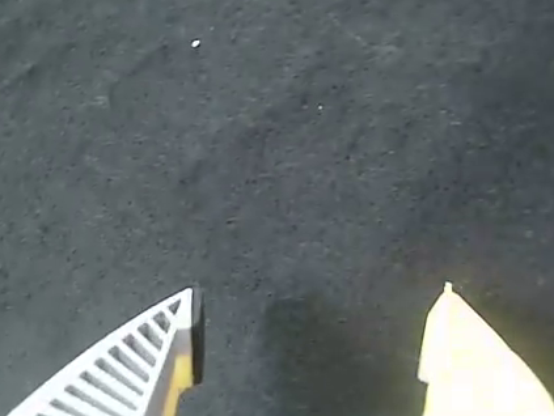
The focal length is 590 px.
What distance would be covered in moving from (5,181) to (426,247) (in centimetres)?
11.5

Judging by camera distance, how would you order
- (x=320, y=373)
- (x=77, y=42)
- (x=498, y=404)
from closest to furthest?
(x=498, y=404)
(x=320, y=373)
(x=77, y=42)

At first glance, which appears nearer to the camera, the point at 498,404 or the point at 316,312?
the point at 498,404

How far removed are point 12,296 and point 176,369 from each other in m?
0.07

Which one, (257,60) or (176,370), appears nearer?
(176,370)

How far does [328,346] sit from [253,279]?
2.4 centimetres

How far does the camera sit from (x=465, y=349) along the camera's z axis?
0.11 metres

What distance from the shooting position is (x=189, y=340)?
0.11m

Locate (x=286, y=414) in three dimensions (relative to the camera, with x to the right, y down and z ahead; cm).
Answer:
(0.2, 4.9, 14.0)

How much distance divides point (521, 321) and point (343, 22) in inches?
3.24

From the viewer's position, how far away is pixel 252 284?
14.7 centimetres

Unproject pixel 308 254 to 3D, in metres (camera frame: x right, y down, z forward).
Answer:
(0.008, 0.011, 0.145)

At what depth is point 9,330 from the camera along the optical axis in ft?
0.52

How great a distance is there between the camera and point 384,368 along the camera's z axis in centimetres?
13.8

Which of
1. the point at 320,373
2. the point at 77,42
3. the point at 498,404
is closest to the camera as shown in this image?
the point at 498,404

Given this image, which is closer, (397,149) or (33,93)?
(397,149)

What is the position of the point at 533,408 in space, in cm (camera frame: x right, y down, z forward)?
(3.8, 3.0, 9.3)

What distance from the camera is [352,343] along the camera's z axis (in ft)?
0.46

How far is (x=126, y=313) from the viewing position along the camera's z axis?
0.15 metres

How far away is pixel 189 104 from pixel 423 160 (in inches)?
2.43

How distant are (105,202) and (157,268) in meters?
0.02

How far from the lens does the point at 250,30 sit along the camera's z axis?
0.16 m

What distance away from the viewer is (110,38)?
0.17 metres
